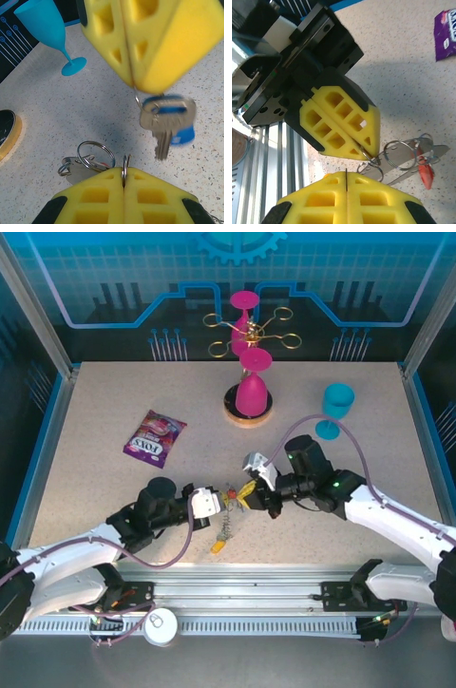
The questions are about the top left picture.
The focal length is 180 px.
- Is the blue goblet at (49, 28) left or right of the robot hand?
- Left
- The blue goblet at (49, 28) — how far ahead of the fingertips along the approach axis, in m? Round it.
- About 0.34 metres
